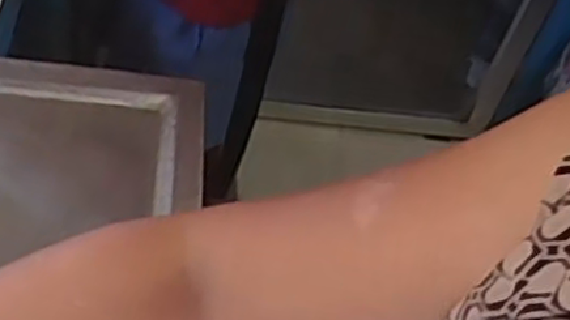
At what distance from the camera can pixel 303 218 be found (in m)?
0.375

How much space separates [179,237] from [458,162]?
13.5 centimetres

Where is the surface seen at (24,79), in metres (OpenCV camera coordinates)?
(-0.224, -0.069, 0.723)

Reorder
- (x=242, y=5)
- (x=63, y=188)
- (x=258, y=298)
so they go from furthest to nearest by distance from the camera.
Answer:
(x=242, y=5) → (x=63, y=188) → (x=258, y=298)

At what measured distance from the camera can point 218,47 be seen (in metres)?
1.033

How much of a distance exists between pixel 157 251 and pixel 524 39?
1.673m

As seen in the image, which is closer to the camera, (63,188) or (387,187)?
(387,187)

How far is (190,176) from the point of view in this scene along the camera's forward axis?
0.695 m

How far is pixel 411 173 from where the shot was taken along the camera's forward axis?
1.155ft

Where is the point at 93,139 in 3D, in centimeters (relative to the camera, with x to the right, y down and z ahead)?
(-15.9, -1.7, 70.8)

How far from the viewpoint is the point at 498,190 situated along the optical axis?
1.041 feet

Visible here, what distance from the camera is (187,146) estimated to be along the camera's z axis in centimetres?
71.7

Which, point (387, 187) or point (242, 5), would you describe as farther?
point (242, 5)

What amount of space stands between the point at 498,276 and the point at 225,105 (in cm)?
82.2

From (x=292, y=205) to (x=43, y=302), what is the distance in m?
0.122

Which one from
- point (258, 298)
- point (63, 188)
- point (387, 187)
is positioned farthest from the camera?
point (63, 188)

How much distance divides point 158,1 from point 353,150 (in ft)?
3.744

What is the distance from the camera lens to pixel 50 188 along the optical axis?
0.654 m

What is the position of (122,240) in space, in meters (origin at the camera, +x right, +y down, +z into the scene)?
(-0.077, 0.038, 0.405)

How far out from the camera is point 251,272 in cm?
38.6

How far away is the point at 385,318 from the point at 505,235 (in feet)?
0.218

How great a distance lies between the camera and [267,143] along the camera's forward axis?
6.732 feet
